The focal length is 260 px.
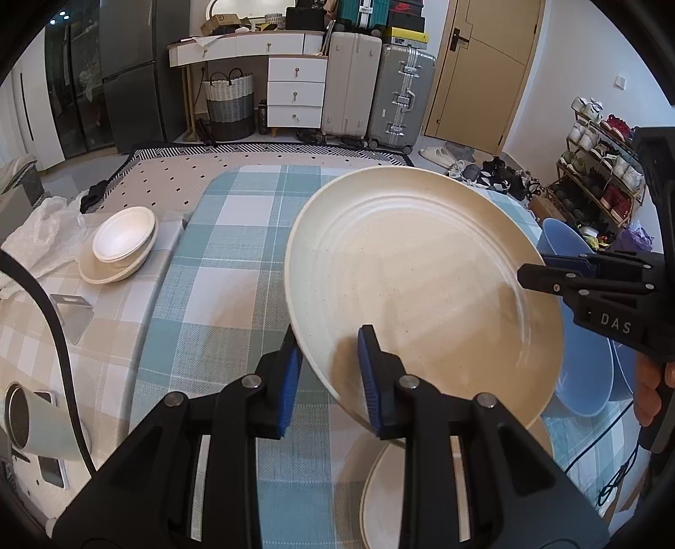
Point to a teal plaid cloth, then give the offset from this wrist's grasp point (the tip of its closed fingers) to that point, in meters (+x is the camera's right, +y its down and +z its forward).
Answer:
[236, 262], offset (-0.138, -0.038, 0.234)

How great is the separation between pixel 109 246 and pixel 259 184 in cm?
37.8

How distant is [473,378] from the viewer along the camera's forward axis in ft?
0.507

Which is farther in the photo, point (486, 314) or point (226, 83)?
point (226, 83)

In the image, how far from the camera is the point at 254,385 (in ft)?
0.259

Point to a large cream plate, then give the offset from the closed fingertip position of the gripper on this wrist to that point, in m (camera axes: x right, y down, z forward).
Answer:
(422, 287), offset (0.071, -0.017, 0.059)

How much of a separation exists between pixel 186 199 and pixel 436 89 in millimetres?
2550

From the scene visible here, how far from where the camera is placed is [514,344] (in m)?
0.163

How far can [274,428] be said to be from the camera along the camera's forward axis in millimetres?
68

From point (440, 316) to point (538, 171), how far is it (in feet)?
10.062

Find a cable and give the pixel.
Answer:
(55, 338)

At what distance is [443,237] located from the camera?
0.690 feet

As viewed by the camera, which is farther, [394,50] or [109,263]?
[394,50]

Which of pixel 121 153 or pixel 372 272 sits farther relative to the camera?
pixel 121 153

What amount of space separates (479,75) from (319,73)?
71.10 inches

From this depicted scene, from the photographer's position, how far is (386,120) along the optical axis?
1.831 metres

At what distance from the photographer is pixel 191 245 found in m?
0.377

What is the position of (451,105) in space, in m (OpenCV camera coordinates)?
(1.309, -1.722, 2.194)

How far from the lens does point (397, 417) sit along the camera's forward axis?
0.070 meters

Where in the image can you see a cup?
[34, 422]

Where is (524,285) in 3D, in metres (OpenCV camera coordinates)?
(0.170, 0.019, 0.180)
